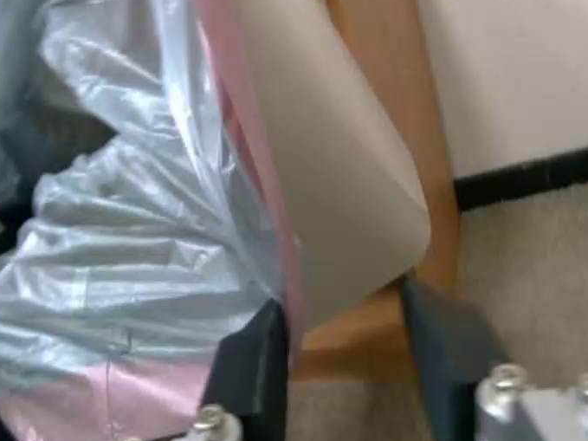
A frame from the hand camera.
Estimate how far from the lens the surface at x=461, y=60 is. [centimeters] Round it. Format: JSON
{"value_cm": 69}
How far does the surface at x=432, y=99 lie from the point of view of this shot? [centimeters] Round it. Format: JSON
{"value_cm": 71}
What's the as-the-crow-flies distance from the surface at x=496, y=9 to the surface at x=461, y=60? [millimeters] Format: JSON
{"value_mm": 77}
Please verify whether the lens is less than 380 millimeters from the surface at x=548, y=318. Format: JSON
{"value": false}
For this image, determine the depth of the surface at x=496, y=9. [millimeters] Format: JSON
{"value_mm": 640}
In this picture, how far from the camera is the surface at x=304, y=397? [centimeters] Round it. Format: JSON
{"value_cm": 72}
